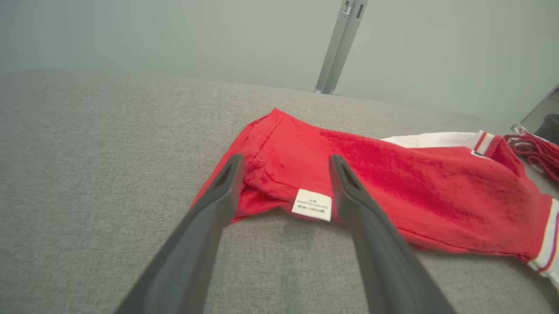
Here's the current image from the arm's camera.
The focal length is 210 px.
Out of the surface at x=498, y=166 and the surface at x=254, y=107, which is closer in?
the surface at x=498, y=166

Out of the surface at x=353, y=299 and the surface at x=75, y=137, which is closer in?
the surface at x=353, y=299

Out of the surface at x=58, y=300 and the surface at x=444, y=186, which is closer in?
the surface at x=58, y=300

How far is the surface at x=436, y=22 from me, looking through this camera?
0.625 metres

